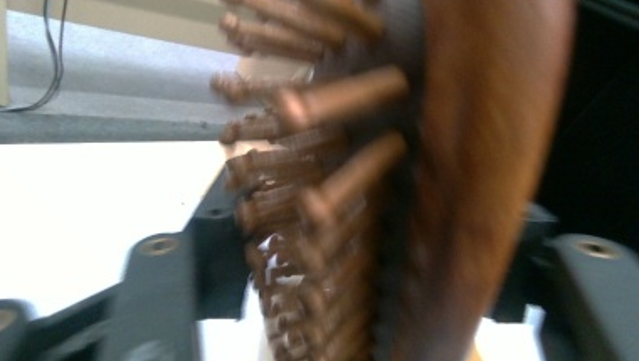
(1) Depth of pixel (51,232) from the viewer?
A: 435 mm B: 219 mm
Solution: B
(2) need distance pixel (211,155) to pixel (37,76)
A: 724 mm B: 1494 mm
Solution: B
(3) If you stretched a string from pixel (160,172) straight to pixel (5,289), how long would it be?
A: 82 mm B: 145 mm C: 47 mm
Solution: B
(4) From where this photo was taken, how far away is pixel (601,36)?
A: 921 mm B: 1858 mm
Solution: A
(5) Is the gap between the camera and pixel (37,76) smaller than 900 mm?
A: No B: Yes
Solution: A
